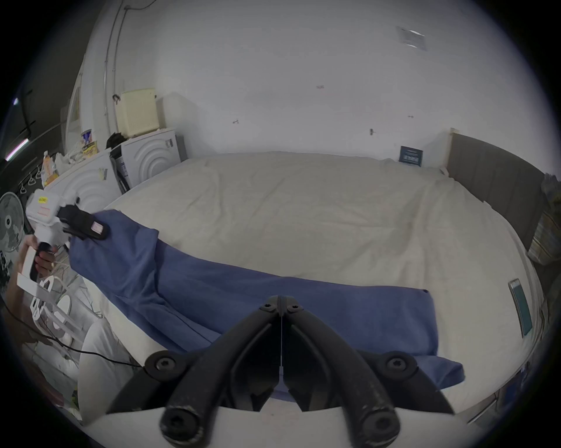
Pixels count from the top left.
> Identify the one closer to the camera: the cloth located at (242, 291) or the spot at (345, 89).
cloth located at (242, 291)
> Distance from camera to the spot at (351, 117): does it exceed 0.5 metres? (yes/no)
yes
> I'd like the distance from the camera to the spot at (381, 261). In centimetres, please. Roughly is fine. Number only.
25
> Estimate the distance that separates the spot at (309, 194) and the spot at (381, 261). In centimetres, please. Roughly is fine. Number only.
28
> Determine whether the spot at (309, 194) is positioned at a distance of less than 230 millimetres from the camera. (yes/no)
no
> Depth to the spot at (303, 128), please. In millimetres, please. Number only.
1002
